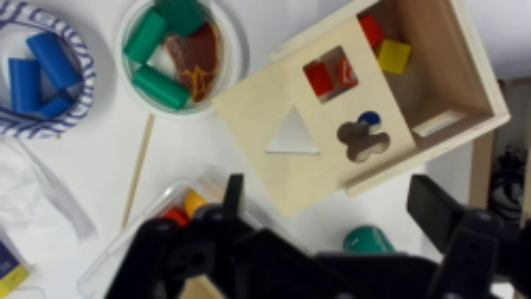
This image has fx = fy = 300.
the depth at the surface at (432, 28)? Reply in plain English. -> Roughly 0.271 m from the viewpoint.
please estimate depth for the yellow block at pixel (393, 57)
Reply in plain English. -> 0.338 m from the camera.
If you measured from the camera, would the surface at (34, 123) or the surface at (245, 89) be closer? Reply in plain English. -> The surface at (245, 89) is the nearer one.
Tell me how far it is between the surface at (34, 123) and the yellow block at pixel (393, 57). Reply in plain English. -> ~0.434 m
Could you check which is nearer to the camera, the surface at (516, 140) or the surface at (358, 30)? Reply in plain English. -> The surface at (358, 30) is nearer.
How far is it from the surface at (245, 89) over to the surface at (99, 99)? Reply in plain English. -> About 0.248 m.
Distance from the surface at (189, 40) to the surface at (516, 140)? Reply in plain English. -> About 0.404 m.
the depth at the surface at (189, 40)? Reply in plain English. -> The surface at (189, 40) sits about 0.356 m away.
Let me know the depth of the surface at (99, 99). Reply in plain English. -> The depth is 0.398 m.
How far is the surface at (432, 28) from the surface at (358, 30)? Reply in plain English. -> Straight line: 0.088 m.
